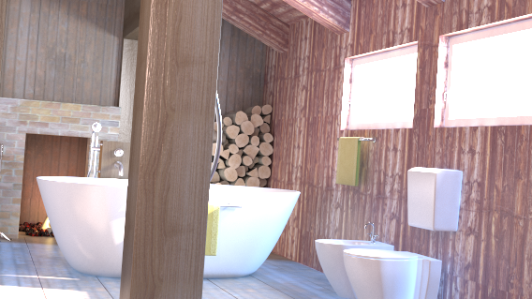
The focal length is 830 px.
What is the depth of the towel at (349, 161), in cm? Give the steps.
Endpoints: (349, 136), (347, 185)
Real size ≈ 36.6 cm
Size in the image = √((349 − 347)² + (185 − 136)²) = 49 px
Distance from the camera = focal length × real size / size in the image = 830 × 36.6 / 49 = 620.0 cm
